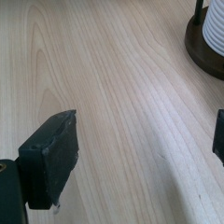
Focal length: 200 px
Input: Determine the distance from the surface at <147, 146> to the surface at <210, 72>. Report lengths in centimeters.
Output: They're about 9.4 cm apart.
Input: depth of the surface at <147, 146>
Report lengths in centimeters.
Output: The camera is 16.6 cm from the surface at <147, 146>.
Input: I'd like to know how much farther the surface at <126, 16> is than the surface at <48, 115> from where the camera is. Report lengths in centimeters.
Output: 5.2 cm, approximately.
Input: the depth at the surface at <213, 196> (centimeters)?
Output: About 14.0 cm from the camera.
Input: If I drew a straight line from the surface at <48, 115> to the surface at <195, 68>, how long would it be (centimeters)?
Output: The distance is about 15.0 cm.
Input: In this picture, how far from the camera is the surface at <195, 68> (centimeters)?
Output: 19.5 cm from the camera.
